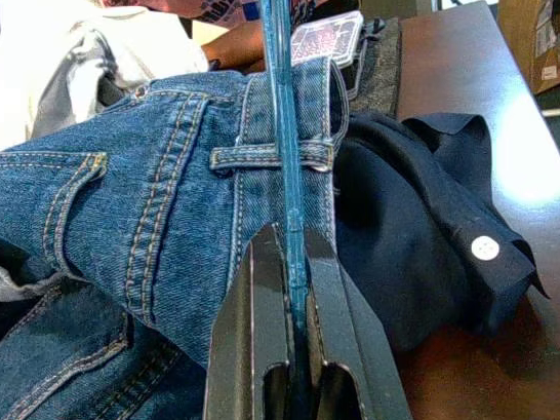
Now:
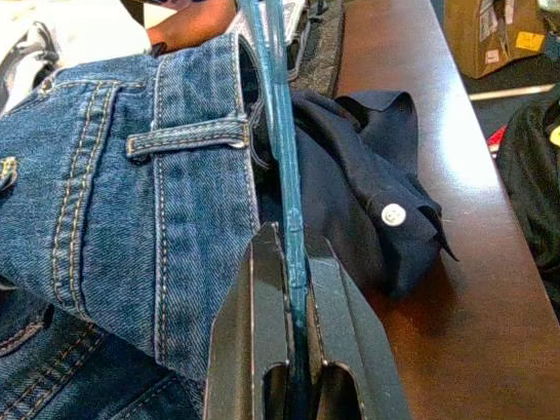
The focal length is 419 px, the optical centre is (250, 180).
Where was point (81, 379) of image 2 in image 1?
[158, 397]
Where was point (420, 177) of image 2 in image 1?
[495, 205]
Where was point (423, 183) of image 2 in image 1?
[500, 212]
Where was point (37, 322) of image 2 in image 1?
[121, 341]
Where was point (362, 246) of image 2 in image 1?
[446, 279]
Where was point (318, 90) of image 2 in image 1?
[381, 111]
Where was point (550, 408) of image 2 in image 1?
out of view
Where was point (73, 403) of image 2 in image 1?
out of view
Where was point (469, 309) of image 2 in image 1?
out of view
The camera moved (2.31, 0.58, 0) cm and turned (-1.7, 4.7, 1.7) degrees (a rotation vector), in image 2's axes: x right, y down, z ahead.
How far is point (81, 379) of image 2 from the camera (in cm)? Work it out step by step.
Match in image 1: (158, 397)
Lens distortion: small
Without the rotation = (158, 397) rotated by (1.7, -4.7, -1.7) degrees = (129, 389)
Shift in x = 129 - 81 = 48 px
Pixels from centre = 129 - 250 = -121 px
Depth = (focal length * move right - pixels from centre * move ahead) / shift = (419 * 2.31 - (-121) * 0) / 48 = (967.89 - 0) / 48 = 967.89 / 48 = 20.2 cm
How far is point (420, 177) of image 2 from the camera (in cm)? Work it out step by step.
Match in image 1: (495, 205)
Lens distortion: small
Without the rotation = (495, 205) rotated by (1.7, -4.7, -1.7) degrees = (451, 185)
Shift in x = 451 - 420 = 31 px
Pixels from centre = 451 - 250 = 201 px
Depth = (focal length * move right - pixels from centre * move ahead) / shift = (419 * 2.31 - 201 * 0) / 31 = (967.89 - 0) / 31 = 967.89 / 31 = 31.2 cm
